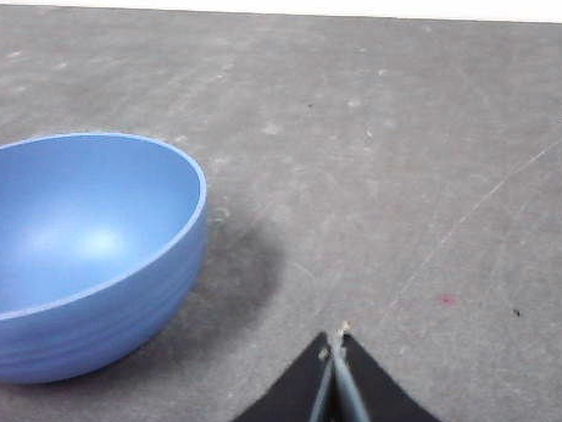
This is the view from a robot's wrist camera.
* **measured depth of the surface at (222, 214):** 0.374 metres
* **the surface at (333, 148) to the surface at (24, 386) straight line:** 0.270 metres
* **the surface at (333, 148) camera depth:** 0.439 metres
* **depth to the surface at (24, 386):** 0.267 metres
